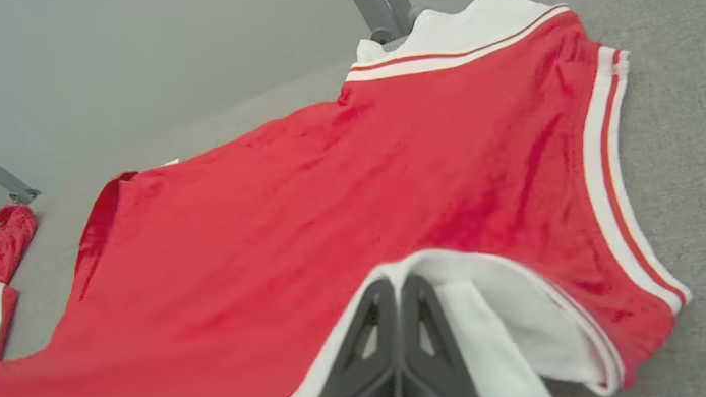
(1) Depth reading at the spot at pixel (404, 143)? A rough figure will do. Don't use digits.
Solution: Thirteen inches.
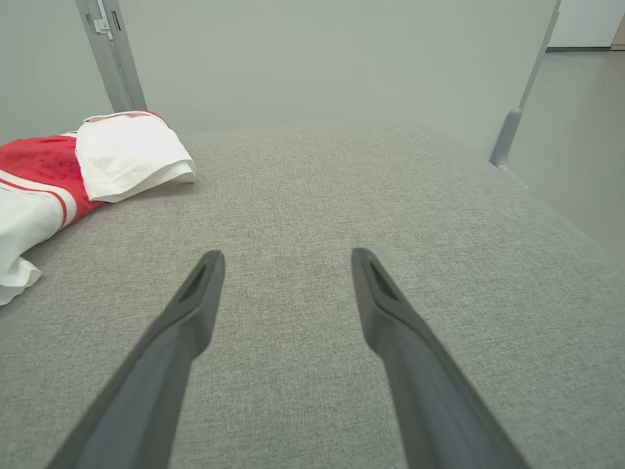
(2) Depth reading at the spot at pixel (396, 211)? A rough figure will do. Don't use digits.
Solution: Eleven inches.
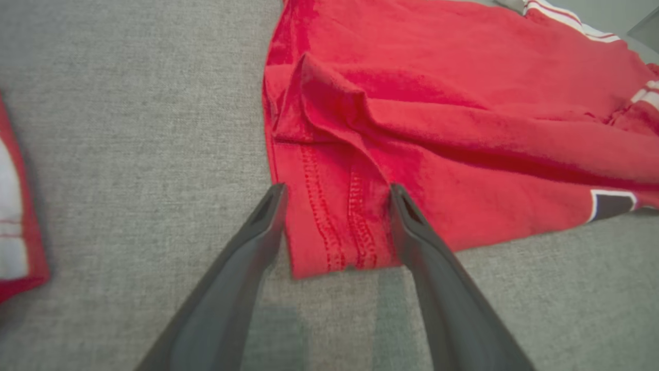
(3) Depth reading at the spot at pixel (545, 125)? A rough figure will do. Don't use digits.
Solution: Five inches.
